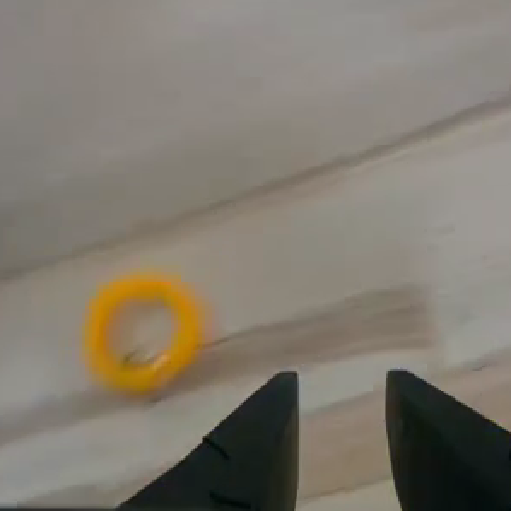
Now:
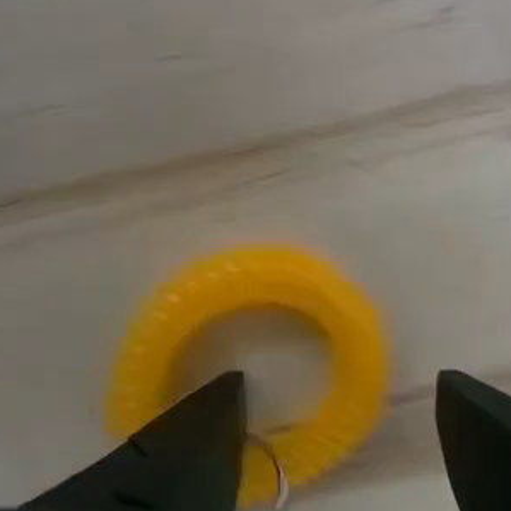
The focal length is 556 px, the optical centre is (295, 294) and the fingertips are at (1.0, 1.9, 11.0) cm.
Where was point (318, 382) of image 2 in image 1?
[173, 333]
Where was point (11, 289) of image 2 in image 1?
[45, 301]
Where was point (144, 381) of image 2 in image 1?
[89, 342]
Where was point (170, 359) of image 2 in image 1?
[100, 328]
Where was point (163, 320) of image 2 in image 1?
[96, 311]
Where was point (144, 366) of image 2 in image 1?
[88, 334]
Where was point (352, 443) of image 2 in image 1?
[185, 365]
